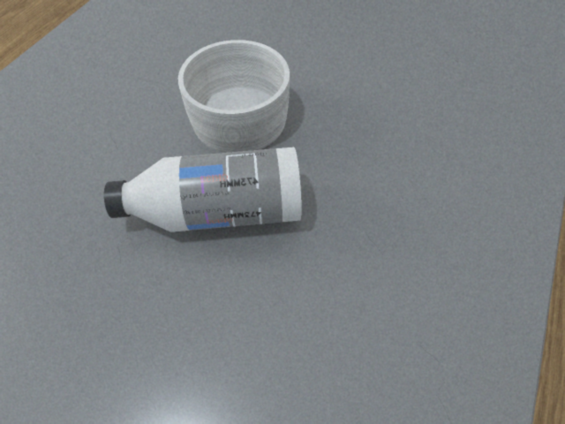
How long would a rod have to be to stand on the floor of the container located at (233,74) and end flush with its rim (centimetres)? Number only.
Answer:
5.3
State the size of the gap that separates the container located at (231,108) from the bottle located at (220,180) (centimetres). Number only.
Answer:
3.1
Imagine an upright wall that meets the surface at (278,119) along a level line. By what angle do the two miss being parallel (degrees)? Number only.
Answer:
4
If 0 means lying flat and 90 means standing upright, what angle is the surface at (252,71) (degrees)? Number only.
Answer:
86
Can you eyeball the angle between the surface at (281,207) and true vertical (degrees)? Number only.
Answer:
20
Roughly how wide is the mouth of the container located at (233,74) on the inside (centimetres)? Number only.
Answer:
9.3
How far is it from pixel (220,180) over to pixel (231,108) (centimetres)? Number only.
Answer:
14.7
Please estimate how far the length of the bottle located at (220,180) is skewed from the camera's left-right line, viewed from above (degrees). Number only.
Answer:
6
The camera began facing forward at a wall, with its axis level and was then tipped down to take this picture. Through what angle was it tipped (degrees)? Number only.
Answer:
57
